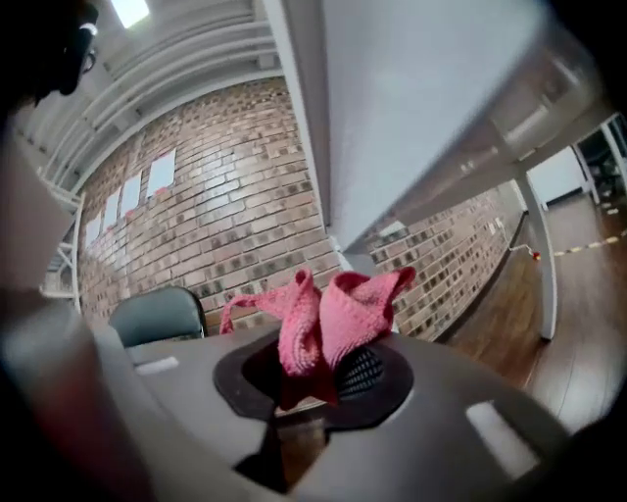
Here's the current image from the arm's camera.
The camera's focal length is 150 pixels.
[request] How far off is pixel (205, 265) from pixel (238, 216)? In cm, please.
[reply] 25.6
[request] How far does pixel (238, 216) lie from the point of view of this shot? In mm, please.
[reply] 595
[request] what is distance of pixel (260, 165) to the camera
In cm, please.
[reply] 65.7
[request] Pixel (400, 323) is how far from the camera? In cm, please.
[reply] 59.0
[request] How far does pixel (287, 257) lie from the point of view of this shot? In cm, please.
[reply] 59.0
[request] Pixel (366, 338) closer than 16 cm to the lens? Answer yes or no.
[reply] yes
